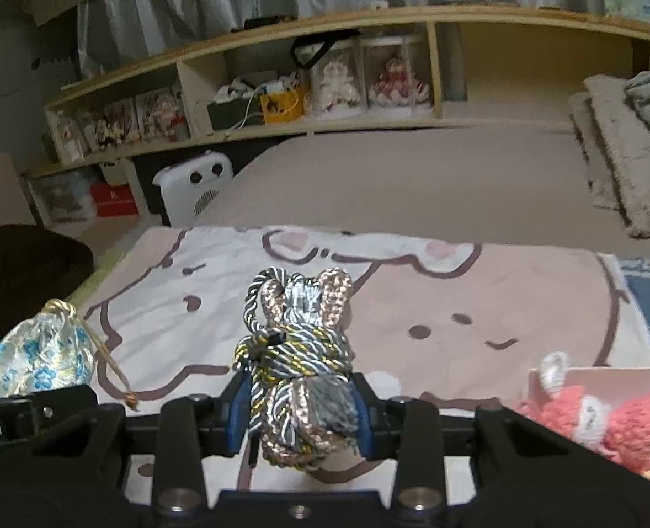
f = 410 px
> Depth reading at the surface at <47, 5>?
46.9 in
> Estimate how far from the lens the surface at <160, 77> is.
48.1 in
> From this vantage point, how far off is the surface at <491, 89>?
41.4 in
> What's the range from the camera to the surface at <211, 276>?
20.4 in
> How far does the surface at <566, 351> lie from the point of view of this shot?
13.2 in
> How far does the surface at <406, 434> lie from the point of view of this shot?
3.1 in
> How far from the surface at <406, 434> is the surface at <160, 77>?
57.1 in
> Please give distance of the surface at <211, 276> from the surface at <47, 5>.
66.2 in
